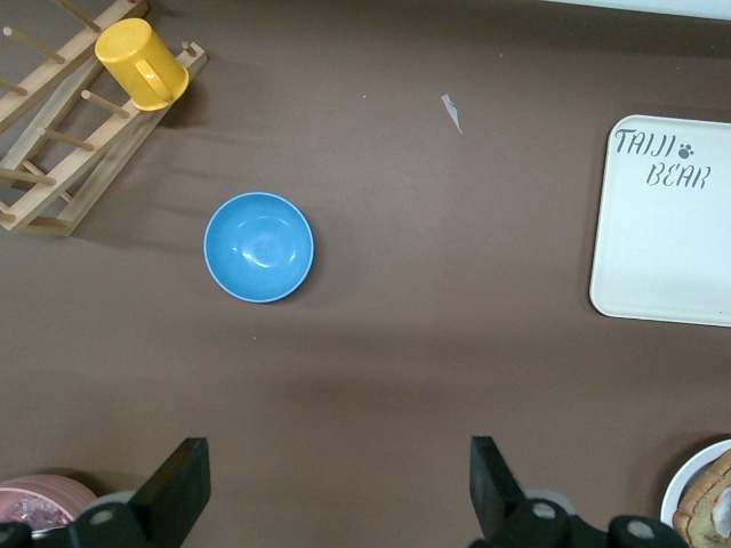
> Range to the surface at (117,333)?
About 60.1 centimeters.
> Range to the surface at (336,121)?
About 57.9 centimeters.
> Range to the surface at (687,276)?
About 58.7 centimeters.
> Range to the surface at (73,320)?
About 60.0 centimeters.
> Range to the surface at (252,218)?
About 56.2 centimeters.
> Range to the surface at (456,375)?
About 60.2 centimeters.
